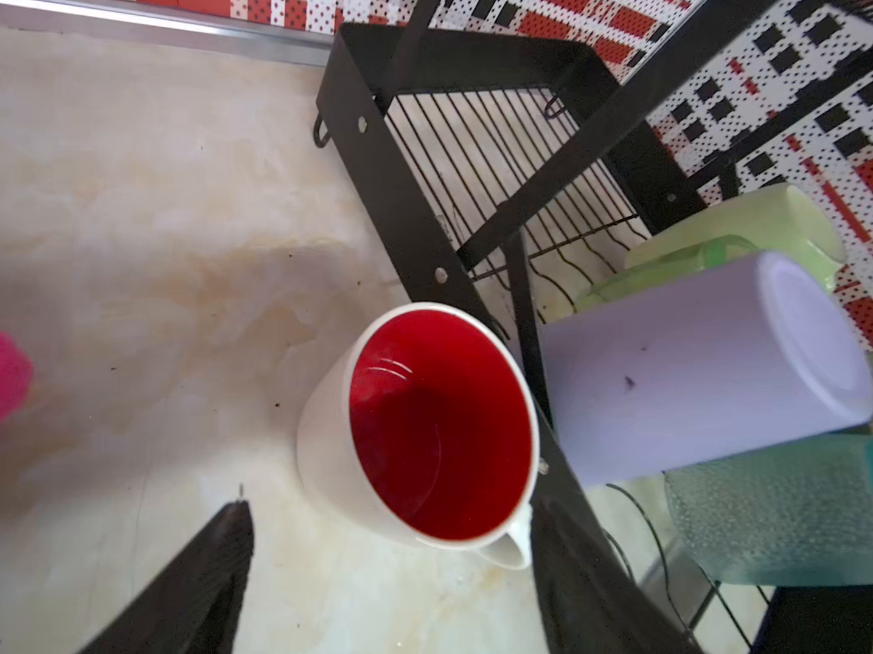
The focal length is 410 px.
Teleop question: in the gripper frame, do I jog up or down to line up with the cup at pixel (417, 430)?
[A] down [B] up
[A] down

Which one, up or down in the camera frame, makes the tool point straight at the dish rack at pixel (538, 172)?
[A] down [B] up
[B] up

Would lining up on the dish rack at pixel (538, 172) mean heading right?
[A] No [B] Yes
[B] Yes

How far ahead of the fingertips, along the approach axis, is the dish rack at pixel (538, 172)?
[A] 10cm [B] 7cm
[A] 10cm

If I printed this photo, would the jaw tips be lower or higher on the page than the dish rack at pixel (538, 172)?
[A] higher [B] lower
[B] lower

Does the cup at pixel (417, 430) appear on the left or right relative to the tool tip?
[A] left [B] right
[B] right

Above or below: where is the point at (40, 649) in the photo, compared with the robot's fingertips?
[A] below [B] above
[A] below

